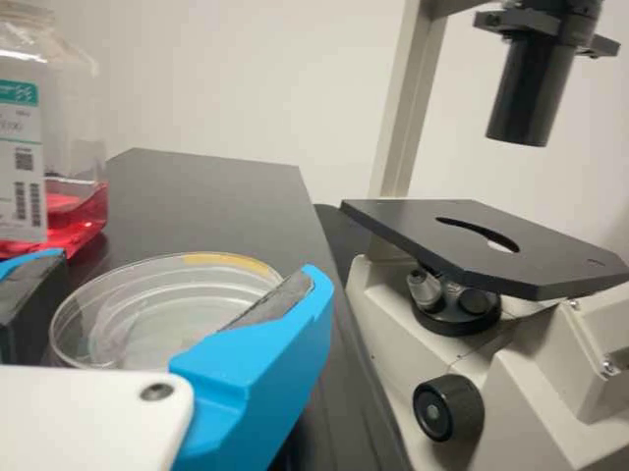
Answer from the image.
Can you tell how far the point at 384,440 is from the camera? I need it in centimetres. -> approx. 16.1 centimetres
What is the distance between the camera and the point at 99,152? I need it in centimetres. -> approx. 29.7 centimetres
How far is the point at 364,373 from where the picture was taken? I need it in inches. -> approx. 7.8 inches
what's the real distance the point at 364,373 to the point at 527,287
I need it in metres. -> approx. 0.136 metres
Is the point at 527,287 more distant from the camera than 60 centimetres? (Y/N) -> N
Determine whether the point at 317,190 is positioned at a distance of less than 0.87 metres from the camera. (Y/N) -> N
